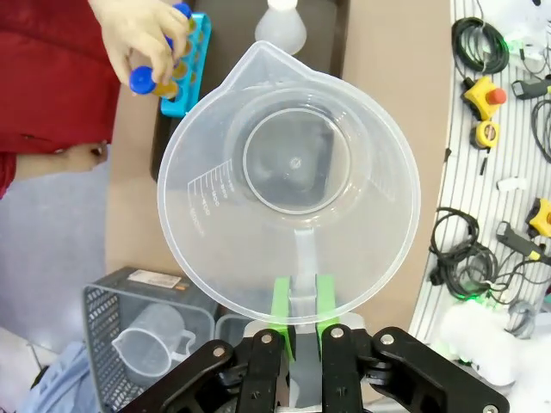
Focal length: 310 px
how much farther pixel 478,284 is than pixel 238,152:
46 cm
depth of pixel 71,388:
105 cm
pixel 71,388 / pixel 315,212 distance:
153 cm
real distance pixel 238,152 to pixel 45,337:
227 cm
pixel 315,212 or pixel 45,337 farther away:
pixel 45,337
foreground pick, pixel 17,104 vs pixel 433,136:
pixel 17,104
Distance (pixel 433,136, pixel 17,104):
69 cm
